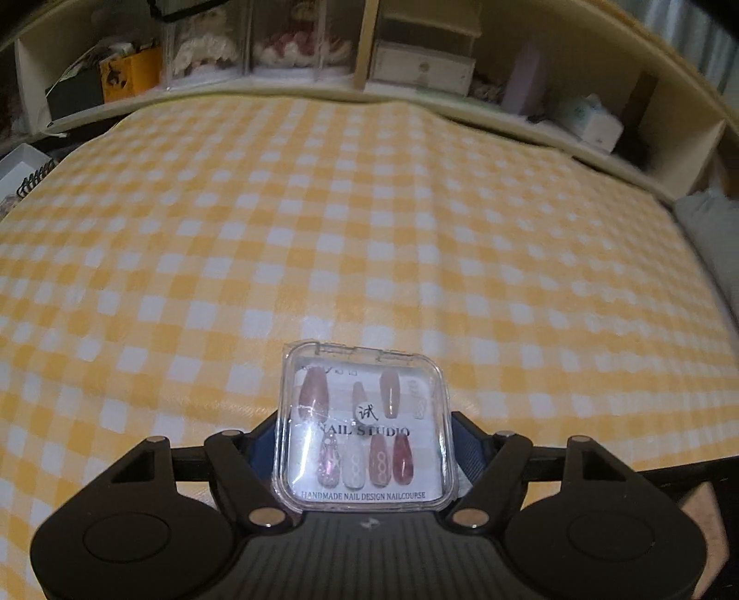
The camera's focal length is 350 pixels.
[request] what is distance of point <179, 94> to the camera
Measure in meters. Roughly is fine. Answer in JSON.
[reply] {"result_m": 0.38}
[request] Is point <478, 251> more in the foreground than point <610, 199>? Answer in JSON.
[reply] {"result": true}
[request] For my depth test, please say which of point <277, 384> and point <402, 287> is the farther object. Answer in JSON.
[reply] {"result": "point <402, 287>"}
